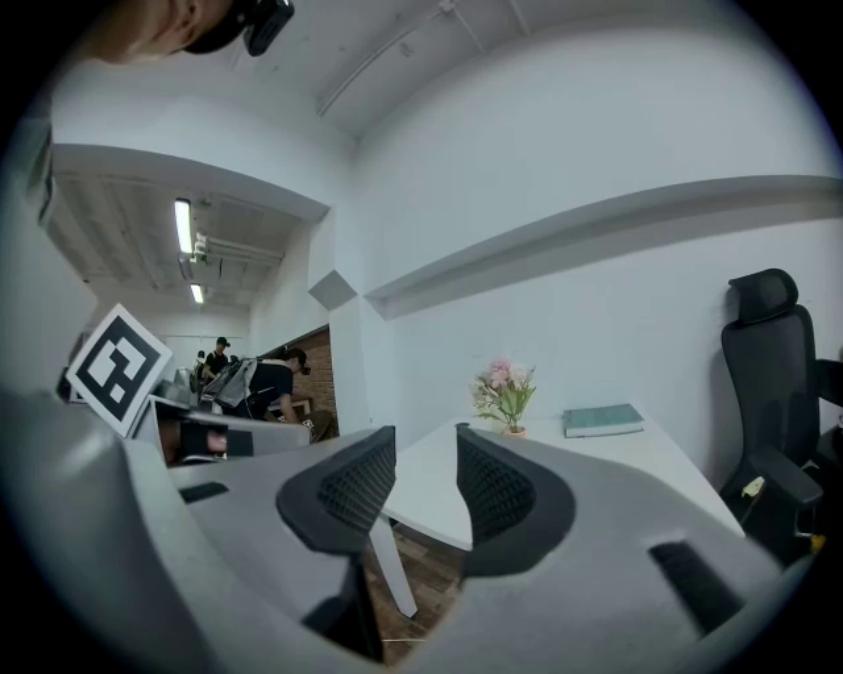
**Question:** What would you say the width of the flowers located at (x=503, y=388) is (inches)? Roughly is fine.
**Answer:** ~5 in

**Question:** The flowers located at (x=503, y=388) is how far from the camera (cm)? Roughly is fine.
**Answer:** ~42 cm

